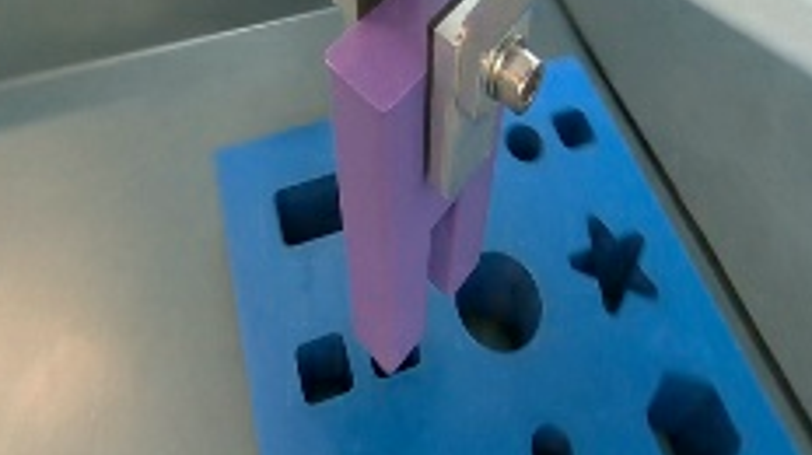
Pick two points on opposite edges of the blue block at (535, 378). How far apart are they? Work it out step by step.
Real span ≈ 23.1 cm
Edges: (260, 450), (727, 329)
Span in pixels = √((727 - 260)² + (450 - 329)²) = 482 px
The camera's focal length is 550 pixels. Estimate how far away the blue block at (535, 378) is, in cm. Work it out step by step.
Depth = focal length × real span / span in pixels = 550 × 23.1 / 482 = 26.4 cm
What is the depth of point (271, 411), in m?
0.240
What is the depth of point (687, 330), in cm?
27.1
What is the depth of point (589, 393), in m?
0.253
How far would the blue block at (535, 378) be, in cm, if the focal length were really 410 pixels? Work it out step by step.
Depth = focal length × real span / span in pixels = 410 × 23.1 / 482 = 19.6 cm
